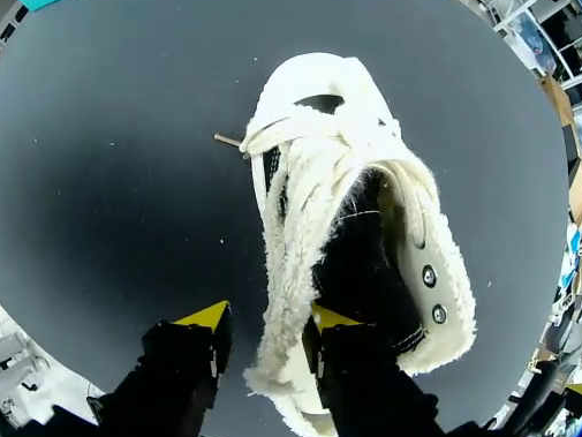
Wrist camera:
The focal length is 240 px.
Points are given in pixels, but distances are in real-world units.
Q: What is the distance between the point at (75, 176) and the point at (311, 62), measured point to point?
A: 20.2 cm
Q: I'm trying to figure out if the point at (422, 276) or the point at (250, 69) is closer to the camera. Which?
A: the point at (422, 276)
Q: Depth estimate for the point at (75, 176), please.
A: 14.3 cm
